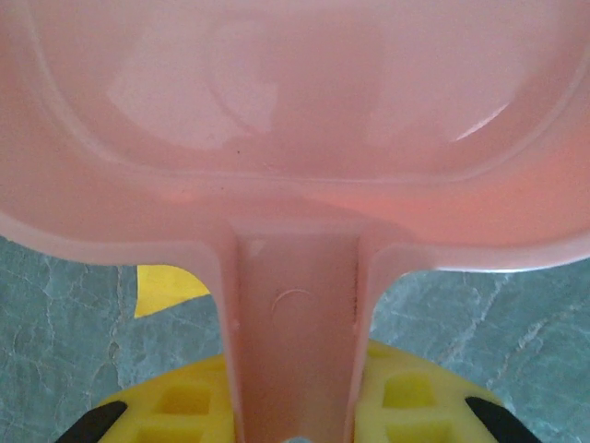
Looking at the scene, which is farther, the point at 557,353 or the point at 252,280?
the point at 557,353

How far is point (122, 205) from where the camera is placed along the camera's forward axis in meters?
0.073

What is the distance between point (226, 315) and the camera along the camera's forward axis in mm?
60

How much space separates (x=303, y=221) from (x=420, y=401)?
0.043m

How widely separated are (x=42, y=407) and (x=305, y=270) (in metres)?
0.213

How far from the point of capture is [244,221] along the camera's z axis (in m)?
0.065

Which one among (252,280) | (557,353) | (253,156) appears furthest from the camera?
(557,353)

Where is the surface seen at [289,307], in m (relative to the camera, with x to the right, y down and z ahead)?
(0.000, 0.015, 0.065)

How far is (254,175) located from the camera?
0.284ft

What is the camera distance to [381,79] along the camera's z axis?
3.11 inches

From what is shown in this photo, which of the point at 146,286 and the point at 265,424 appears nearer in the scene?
the point at 265,424

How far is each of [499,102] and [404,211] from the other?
0.114 ft

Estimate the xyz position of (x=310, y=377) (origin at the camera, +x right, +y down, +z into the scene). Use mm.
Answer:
(4, 30, 70)

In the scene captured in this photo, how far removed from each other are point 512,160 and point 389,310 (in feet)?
0.324

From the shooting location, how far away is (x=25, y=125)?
7.5 cm

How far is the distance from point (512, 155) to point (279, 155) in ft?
0.171

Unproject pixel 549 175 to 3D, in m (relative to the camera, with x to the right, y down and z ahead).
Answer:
(0.052, -0.009, 0.072)

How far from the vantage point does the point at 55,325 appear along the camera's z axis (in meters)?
0.181

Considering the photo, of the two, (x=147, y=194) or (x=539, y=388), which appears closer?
(x=147, y=194)

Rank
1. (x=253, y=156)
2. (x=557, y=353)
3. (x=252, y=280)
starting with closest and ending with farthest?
(x=252, y=280) → (x=253, y=156) → (x=557, y=353)

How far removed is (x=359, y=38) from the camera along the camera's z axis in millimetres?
76

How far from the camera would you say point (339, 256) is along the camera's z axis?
2.45 inches

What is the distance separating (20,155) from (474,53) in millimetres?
95
